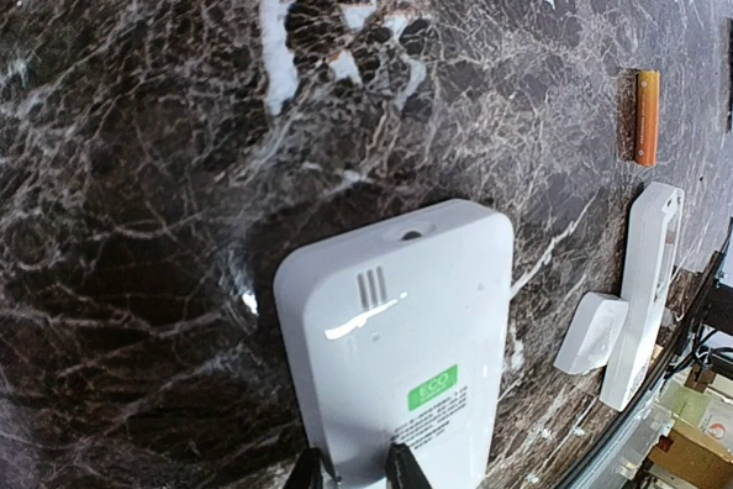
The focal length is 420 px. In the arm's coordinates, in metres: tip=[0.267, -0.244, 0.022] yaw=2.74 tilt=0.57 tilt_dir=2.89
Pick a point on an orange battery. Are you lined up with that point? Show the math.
Orange battery: pixel (648, 82)
Where the gripper would land: (330, 433)
Gap right in the picture ≈ 0.153 m
Gap up in the picture ≈ 0.095 m
Picture right, in the arm's axes = (cos(yaw), sin(yaw)) = (cos(2.74), sin(2.74)) = (-0.920, 0.391)
Picture up, in the arm's axes = (-sin(yaw), cos(yaw)) = (-0.391, -0.920)
Move = gap right × picture right + gap up × picture up = 0.153 × (-0.920, 0.391) + 0.095 × (-0.391, -0.920) = (-0.178, -0.028) m
Goal = tip + move = (0.267, -0.244) + (-0.178, -0.028) = (0.089, -0.272) m
Distance to move = √((-0.178)² + (-0.028)²) = 0.180 m
Lined up (within 0.02 m)? 0.180 ≥ 0.02, so no
